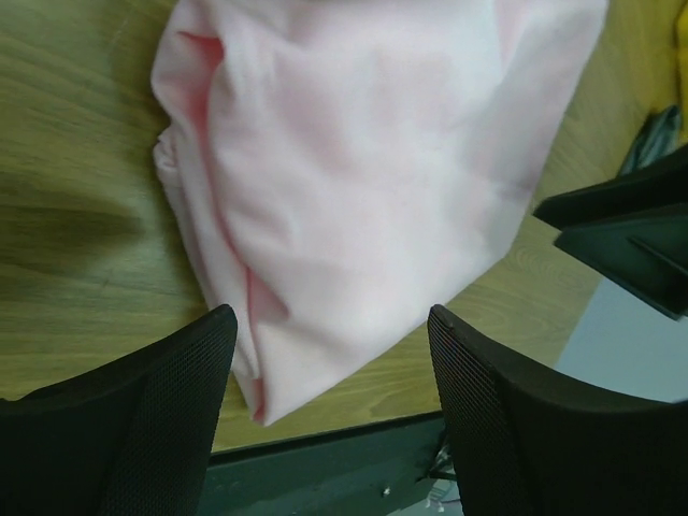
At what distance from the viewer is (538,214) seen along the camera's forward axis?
0.837 feet

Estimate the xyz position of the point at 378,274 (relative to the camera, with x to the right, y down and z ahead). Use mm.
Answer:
(16, 6, 215)

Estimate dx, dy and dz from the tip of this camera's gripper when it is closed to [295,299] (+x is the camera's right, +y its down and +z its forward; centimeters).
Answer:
(-1.5, -0.4, 2.3)

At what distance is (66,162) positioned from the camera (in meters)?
0.14

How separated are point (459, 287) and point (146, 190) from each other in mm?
211

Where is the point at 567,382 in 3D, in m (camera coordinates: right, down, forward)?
(0.043, 0.023, 0.082)

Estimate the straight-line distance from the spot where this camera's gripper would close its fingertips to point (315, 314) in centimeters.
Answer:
3.5

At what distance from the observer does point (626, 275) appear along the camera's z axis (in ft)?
0.75

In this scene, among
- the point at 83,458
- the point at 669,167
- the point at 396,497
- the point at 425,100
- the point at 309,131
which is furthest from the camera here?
the point at 396,497

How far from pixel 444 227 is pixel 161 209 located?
0.16 meters

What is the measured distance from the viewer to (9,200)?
13.0 centimetres

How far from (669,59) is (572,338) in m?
0.46

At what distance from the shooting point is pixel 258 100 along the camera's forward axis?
0.12m

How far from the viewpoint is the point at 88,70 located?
0.13 m

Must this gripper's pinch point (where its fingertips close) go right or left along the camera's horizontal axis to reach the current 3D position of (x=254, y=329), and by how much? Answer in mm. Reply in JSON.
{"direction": "left", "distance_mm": 33}

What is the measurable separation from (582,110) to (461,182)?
230 millimetres

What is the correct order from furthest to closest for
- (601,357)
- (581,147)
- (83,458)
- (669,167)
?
1. (601,357)
2. (581,147)
3. (669,167)
4. (83,458)

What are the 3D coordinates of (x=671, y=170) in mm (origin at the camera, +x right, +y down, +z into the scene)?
(186, -53, 238)

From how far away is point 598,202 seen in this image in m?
0.25

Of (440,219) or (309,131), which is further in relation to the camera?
(440,219)

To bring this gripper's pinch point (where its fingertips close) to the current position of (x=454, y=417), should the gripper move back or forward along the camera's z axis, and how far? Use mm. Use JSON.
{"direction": "back", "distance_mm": 32}

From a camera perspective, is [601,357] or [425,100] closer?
[425,100]

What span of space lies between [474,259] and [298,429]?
16.8 centimetres

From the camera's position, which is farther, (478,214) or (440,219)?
(478,214)

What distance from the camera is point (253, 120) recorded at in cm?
12.8

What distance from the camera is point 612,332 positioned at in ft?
2.39

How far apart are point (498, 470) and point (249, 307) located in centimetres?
11.8
